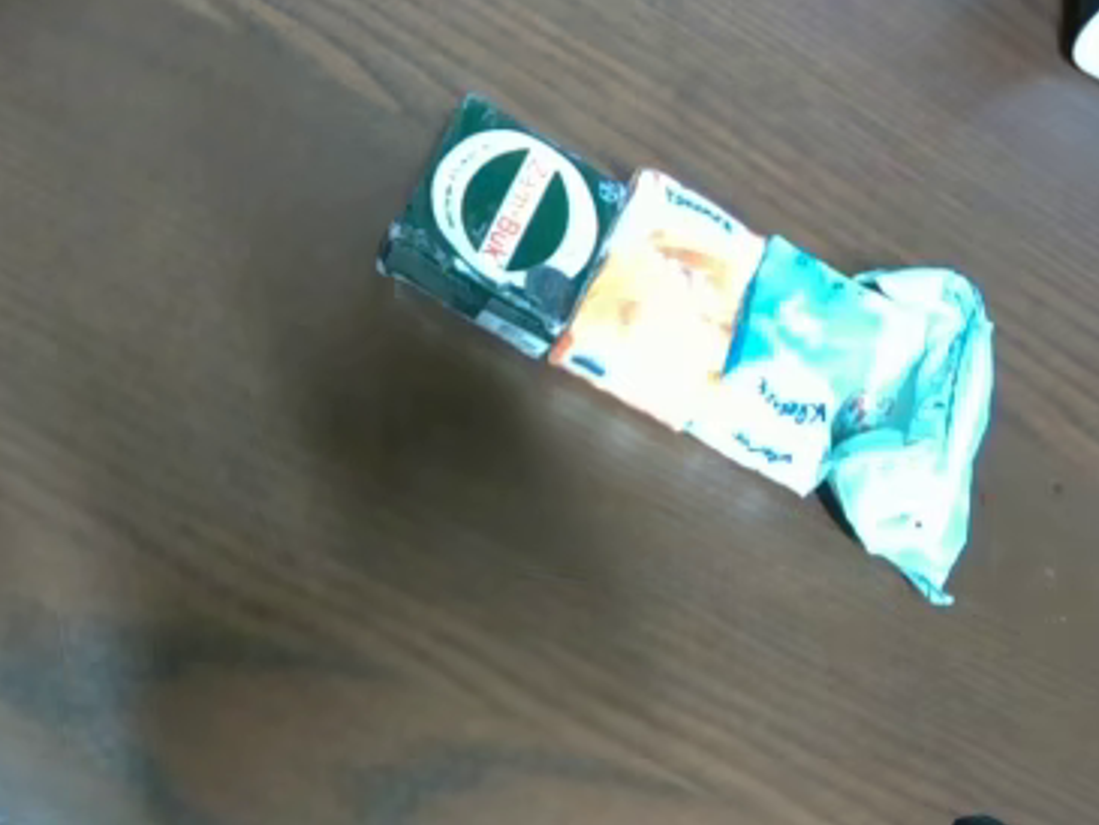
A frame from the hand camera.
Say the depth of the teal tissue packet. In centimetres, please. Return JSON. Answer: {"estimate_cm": 32.1}
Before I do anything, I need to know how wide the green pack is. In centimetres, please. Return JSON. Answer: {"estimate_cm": 6.0}
